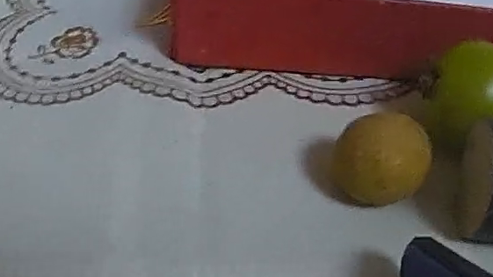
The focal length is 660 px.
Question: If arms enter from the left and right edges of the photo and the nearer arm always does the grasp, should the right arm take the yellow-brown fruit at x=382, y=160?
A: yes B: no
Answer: A

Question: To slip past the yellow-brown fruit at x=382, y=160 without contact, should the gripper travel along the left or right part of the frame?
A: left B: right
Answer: A

